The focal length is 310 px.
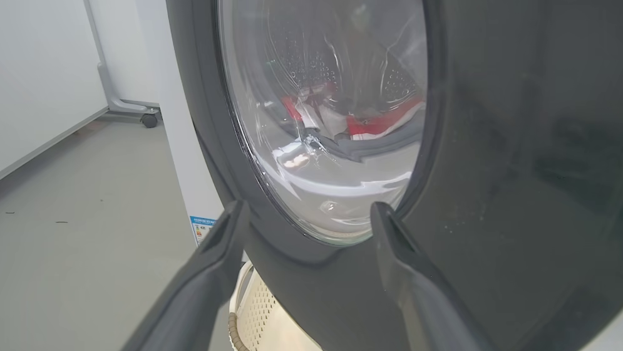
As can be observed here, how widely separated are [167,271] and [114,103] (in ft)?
2.795

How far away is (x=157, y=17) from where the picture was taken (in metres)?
0.368

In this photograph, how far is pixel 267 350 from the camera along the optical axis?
19.18 inches

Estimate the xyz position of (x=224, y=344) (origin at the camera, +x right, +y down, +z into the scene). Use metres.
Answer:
(-0.145, 0.282, 0.503)

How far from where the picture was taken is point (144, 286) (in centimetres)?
59.8

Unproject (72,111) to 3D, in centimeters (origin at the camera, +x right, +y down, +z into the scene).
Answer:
(-79.1, -21.3, 100.3)

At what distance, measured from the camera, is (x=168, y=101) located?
437mm

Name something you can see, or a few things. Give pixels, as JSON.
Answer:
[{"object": "clothes", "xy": [377, 125]}]

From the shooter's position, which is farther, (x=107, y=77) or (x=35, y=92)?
(x=107, y=77)

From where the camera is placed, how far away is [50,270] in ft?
2.049

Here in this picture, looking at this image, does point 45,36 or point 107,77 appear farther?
point 107,77

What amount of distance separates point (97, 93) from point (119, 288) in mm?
834

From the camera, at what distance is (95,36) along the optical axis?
1046 mm

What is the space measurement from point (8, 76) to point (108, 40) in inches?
13.97

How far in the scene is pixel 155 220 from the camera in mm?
753

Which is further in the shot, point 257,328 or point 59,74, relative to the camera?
point 59,74

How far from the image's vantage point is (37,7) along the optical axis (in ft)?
2.729

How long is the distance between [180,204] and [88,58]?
678mm
